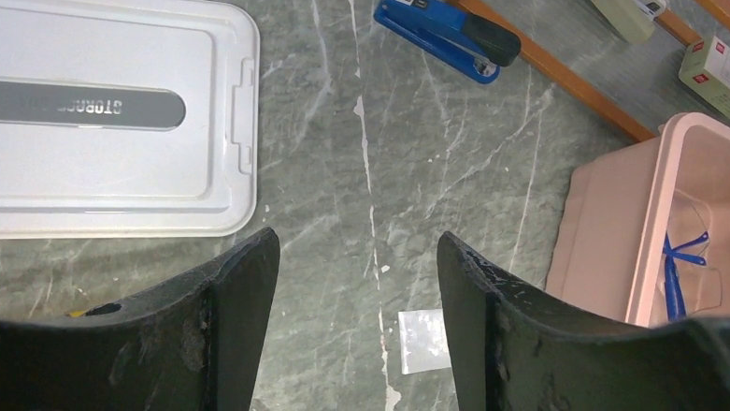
Question: If crop_x is updated from the white lid's center x to the packet located at (420, 339)'s center x, does the crop move toward the right or left?
Answer: Right

Question: Should a centred tool travel away from or towards the left side of the frame to grab the white lid?
Answer: Towards

